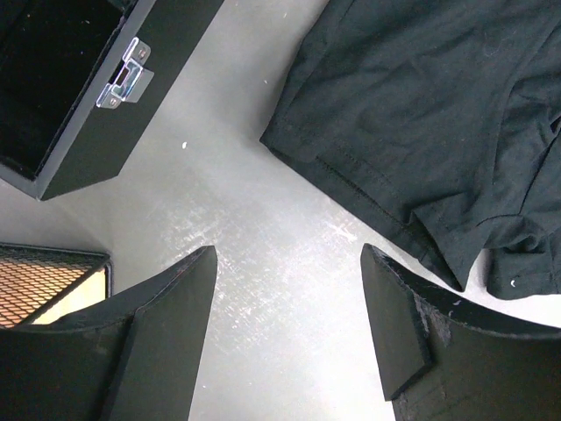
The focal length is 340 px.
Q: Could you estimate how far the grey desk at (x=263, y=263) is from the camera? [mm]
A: Close to 235 mm.
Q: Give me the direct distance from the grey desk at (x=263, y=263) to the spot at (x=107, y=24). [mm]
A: They're about 171 mm apart.
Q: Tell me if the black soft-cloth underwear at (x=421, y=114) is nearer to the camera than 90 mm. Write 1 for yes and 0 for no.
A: 0
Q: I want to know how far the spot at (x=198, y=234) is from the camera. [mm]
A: That's 228 mm.
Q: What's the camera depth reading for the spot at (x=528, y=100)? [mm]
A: 211 mm from the camera.
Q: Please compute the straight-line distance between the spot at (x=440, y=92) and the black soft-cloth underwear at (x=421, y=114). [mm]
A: 17 mm
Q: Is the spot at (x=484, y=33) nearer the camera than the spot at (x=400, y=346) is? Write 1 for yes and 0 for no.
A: 0
